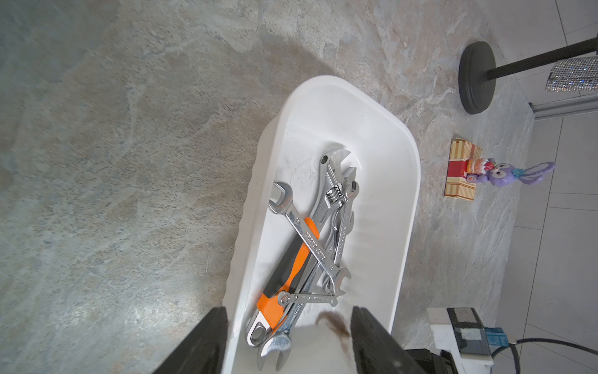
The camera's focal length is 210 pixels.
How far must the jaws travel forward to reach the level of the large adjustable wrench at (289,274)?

8 centimetres in the pointing direction.

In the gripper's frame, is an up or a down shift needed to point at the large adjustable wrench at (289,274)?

Shift down.

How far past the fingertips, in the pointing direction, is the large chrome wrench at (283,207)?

It's 10 centimetres.

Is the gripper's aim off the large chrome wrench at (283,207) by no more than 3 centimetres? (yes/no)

yes

